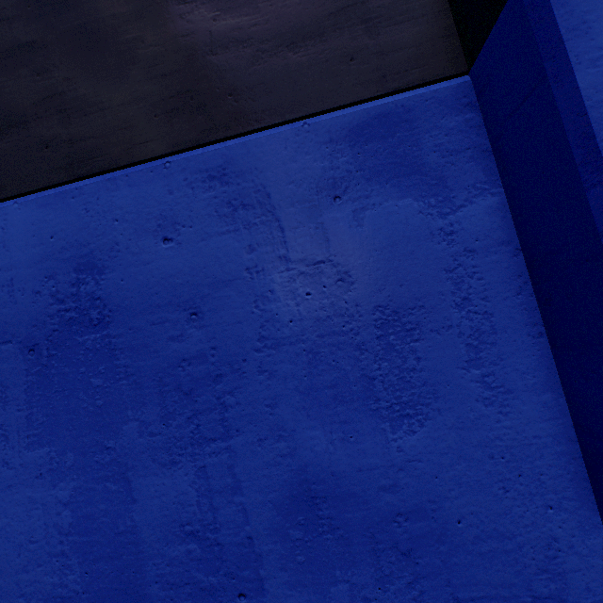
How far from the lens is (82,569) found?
1.69m

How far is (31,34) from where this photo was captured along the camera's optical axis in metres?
2.04

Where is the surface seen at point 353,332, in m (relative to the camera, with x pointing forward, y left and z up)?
(1.65, -0.29, -0.17)

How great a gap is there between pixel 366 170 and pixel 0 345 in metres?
2.46

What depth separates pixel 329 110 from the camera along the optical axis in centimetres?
178

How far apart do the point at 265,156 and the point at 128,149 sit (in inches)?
34.5

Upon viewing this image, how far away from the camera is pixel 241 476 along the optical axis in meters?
1.64

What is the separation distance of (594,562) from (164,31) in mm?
3772

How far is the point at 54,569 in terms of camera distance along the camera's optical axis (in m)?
1.71

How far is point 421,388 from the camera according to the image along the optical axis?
1585mm

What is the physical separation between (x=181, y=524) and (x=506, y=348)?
1.98 metres

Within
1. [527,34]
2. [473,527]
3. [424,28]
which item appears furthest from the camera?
[424,28]

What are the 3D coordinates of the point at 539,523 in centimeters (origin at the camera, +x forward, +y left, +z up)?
(148, -116, -109)

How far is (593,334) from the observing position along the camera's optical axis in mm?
1264

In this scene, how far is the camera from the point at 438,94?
5.60 feet

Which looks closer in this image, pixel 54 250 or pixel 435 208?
pixel 435 208

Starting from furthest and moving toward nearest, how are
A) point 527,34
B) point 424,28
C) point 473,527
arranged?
point 424,28, point 473,527, point 527,34

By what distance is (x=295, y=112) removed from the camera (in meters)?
1.79

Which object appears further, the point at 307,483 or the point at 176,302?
the point at 176,302

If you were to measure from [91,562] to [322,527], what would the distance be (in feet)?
4.34

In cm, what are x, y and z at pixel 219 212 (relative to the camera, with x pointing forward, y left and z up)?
(179, 49, 53)

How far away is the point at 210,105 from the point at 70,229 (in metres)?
1.16
